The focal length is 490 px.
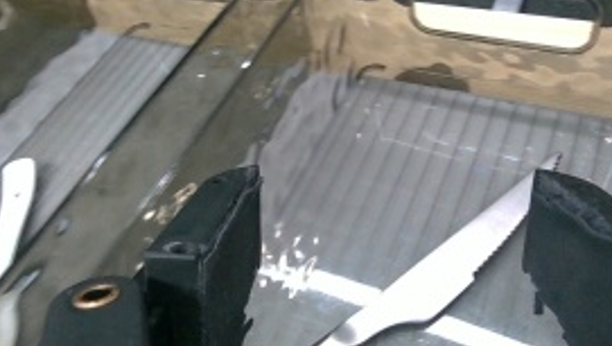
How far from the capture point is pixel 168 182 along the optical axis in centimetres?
16.9

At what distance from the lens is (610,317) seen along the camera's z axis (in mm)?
70

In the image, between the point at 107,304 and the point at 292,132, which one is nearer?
the point at 107,304

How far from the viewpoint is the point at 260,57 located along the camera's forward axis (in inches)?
7.85

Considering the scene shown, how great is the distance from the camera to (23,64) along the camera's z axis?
0.33m

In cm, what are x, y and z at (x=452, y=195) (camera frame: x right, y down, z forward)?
(6.8, 1.0, 22.2)

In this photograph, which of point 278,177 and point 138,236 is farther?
point 278,177

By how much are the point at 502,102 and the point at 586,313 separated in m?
0.19

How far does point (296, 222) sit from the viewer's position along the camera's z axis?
0.23 m

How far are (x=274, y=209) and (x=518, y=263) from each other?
0.366 ft

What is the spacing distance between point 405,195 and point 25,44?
0.27 metres

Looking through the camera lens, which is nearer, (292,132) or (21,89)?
(292,132)

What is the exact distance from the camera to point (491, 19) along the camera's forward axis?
0.845ft

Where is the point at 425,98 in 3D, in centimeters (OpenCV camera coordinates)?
(6.5, -4.0, 26.0)

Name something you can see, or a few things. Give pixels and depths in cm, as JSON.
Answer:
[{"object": "serrated steel table knife", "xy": [409, 299], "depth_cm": 19.4}]

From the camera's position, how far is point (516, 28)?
0.25 meters

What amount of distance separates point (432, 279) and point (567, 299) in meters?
0.12

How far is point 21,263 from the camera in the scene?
15.8 centimetres
